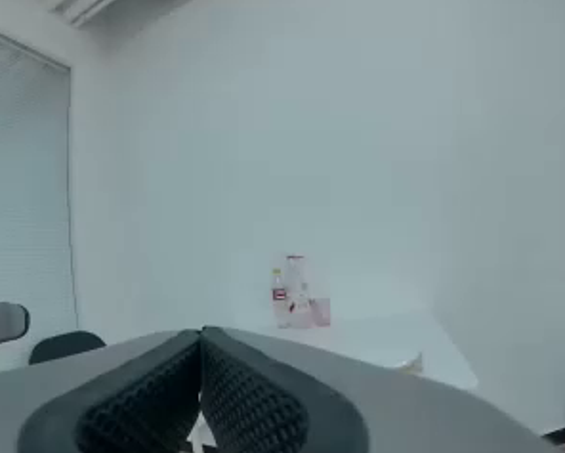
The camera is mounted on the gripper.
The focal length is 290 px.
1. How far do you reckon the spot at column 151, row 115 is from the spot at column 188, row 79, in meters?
0.31 meters
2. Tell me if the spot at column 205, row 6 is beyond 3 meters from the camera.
no
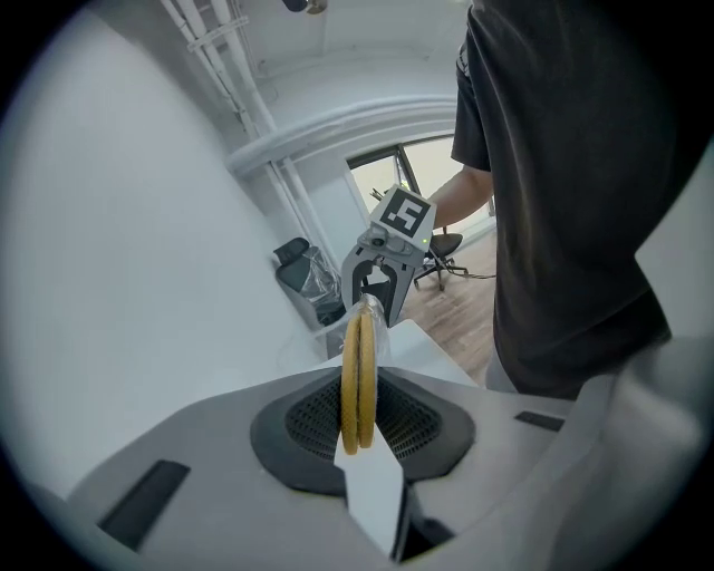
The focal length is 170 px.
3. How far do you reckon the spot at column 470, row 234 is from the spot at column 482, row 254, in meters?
0.63 meters
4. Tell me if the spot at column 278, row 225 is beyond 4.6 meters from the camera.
no
